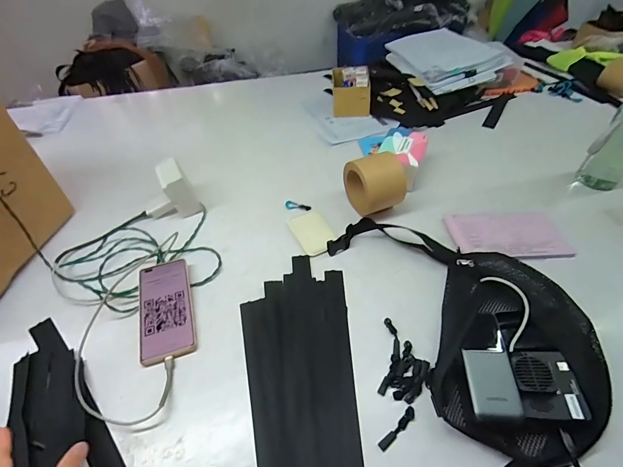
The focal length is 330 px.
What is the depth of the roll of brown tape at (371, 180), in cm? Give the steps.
Edge pixels: (345, 192), (406, 174)
Actual size across the view ~ 12.1 cm
Apparent size = sqrt((406 - 345)**2 + (192 - 174)**2) = 64 px
Distance = focal length * actual size / apparent size = 330 * 12.1 / 64 = 62.4 cm
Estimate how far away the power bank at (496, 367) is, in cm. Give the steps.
Edge pixels: (478, 313), (501, 420)
Actual size across the view ~ 13.4 cm
Apparent size = sqrt((501 - 478)**2 + (420 - 313)**2) = 109 px
Distance = focal length * actual size / apparent size = 330 * 13.4 / 109 = 40.6 cm
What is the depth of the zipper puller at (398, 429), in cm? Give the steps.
Edge pixels: (413, 409), (381, 449)
Actual size across the view ~ 6.3 cm
Apparent size = sqrt((413 - 381)**2 + (449 - 409)**2) = 51 px
Distance = focal length * actual size / apparent size = 330 * 6.3 / 51 = 40.8 cm
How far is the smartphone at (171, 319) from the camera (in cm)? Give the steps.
Edge pixels: (162, 263), (163, 361)
Actual size across the view ~ 15.3 cm
Apparent size = sqrt((163 - 162)**2 + (361 - 263)**2) = 98 px
Distance = focal length * actual size / apparent size = 330 * 15.3 / 98 = 51.5 cm
